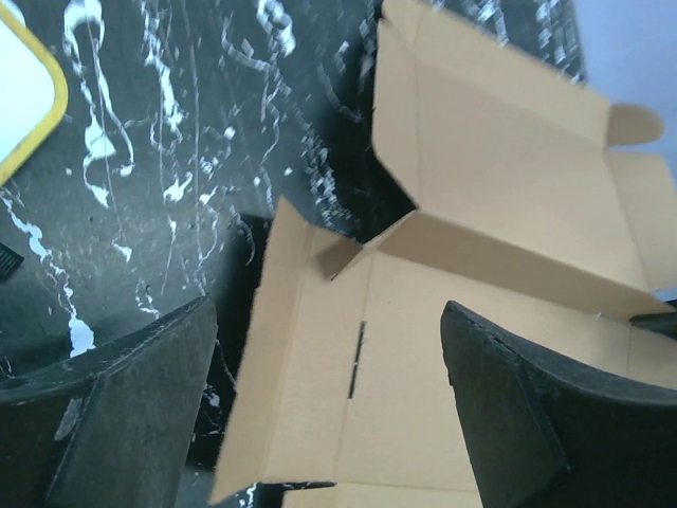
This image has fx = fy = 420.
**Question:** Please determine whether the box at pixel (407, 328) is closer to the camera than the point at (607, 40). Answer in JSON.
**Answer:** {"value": true}

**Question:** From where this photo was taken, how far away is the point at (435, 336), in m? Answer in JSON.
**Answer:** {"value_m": 0.374}

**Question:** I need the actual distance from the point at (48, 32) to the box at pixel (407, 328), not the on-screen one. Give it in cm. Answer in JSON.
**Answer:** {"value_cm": 31.5}

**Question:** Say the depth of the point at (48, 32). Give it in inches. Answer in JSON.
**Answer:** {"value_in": 8.6}

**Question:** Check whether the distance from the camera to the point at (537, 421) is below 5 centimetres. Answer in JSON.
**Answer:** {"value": false}

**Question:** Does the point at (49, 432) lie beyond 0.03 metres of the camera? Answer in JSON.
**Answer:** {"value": true}

